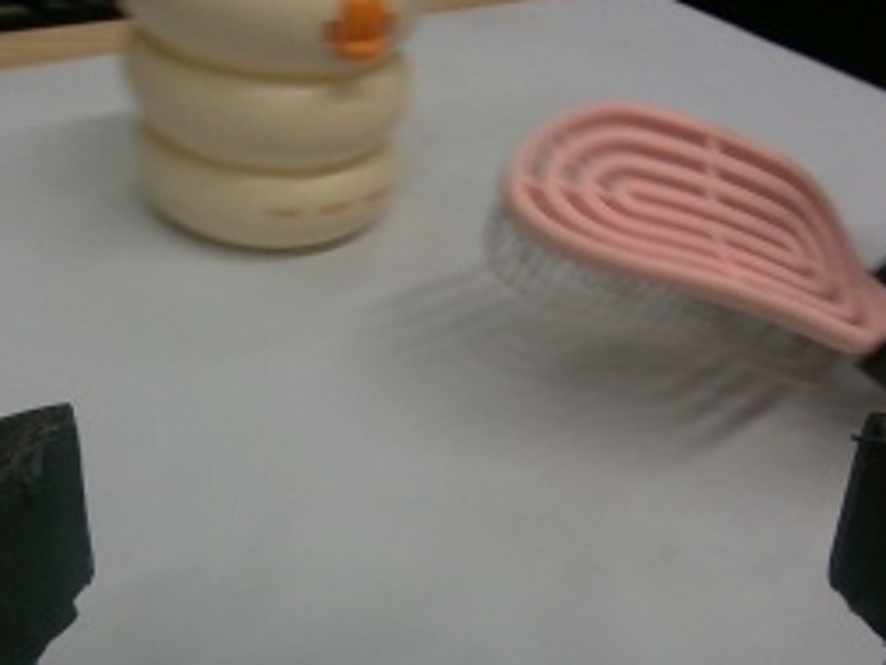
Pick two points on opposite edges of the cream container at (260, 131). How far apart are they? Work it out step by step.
Physical size ≈ 9.0 cm
Edges: (138, 120), (397, 120)
Size in the image = 397 - 138 = 259 px
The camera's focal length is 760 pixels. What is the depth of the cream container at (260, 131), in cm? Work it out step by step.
Depth = focal length × physical size / size in the image = 760 × 9.0 / 259 = 26.4 cm
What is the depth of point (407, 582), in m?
0.19
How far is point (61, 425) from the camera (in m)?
0.08
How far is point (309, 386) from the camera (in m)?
0.24
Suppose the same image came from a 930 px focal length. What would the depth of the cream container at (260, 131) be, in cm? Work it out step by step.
Depth = focal length × physical size / size in the image = 930 × 9.0 / 259 = 32.3 cm
